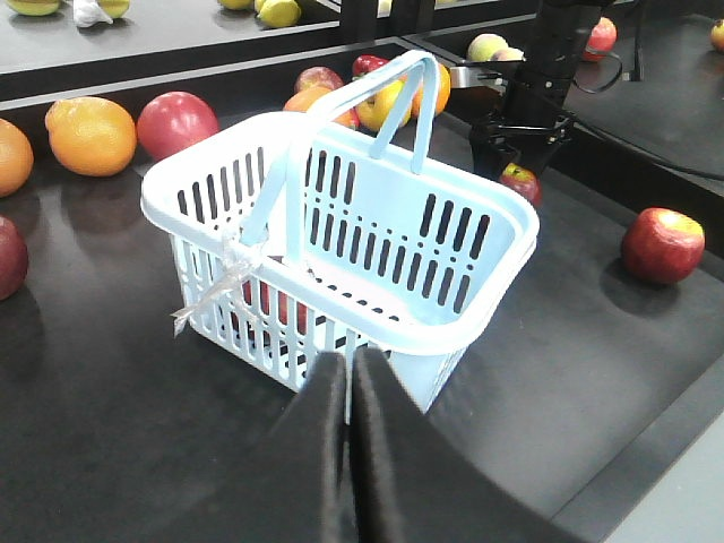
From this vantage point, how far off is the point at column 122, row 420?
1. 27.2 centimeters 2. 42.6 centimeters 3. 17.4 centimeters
2
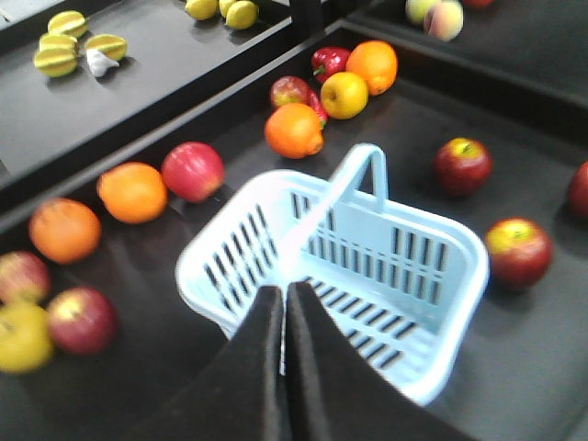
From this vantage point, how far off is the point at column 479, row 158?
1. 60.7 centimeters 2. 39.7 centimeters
1
